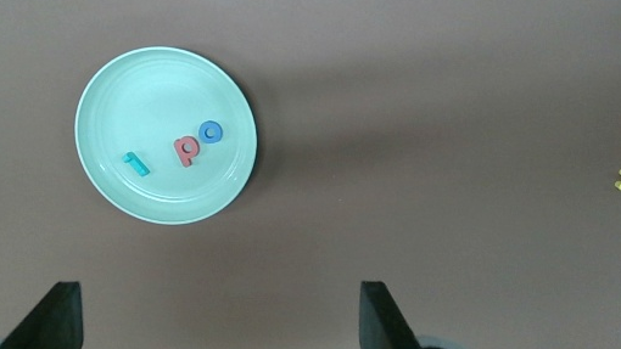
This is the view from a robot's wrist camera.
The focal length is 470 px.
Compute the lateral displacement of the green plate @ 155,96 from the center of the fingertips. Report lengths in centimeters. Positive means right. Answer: -9.6
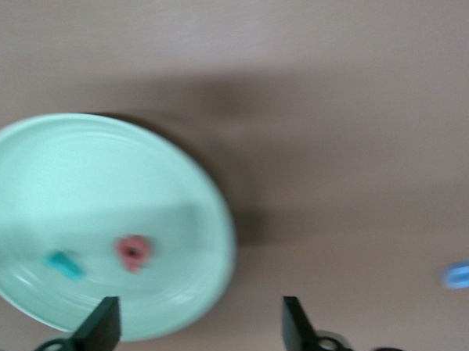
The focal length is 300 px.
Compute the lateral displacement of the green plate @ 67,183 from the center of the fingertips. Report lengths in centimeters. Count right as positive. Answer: -10.7
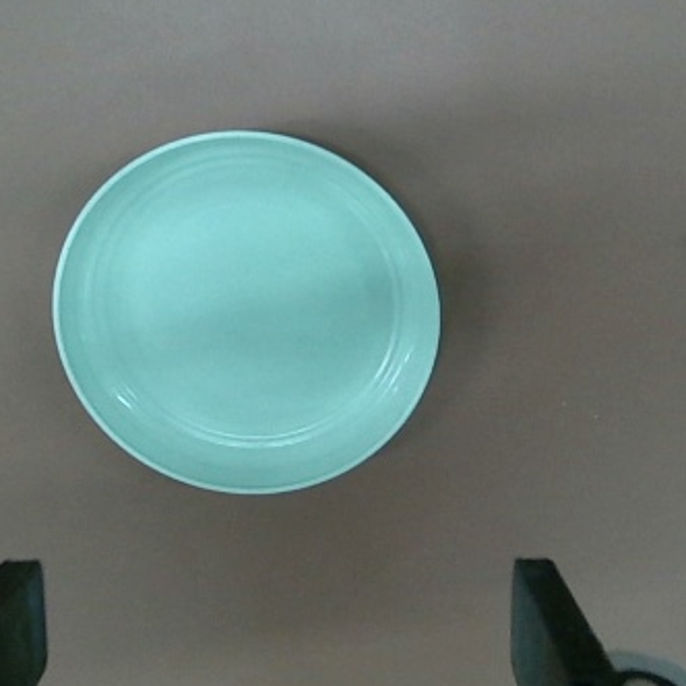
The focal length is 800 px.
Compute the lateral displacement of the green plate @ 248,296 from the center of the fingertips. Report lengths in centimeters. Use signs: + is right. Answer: -3.4
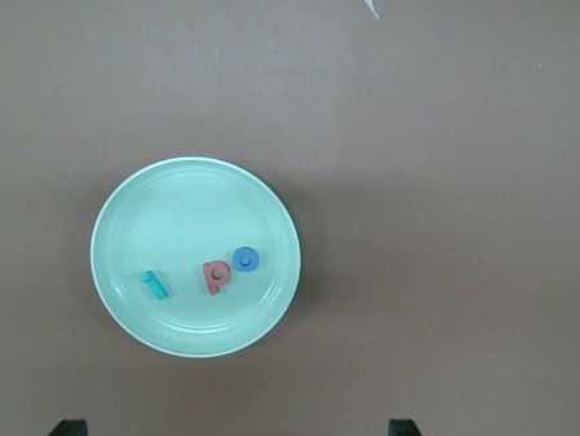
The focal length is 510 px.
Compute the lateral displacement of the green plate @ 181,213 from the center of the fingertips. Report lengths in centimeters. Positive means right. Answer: -7.7
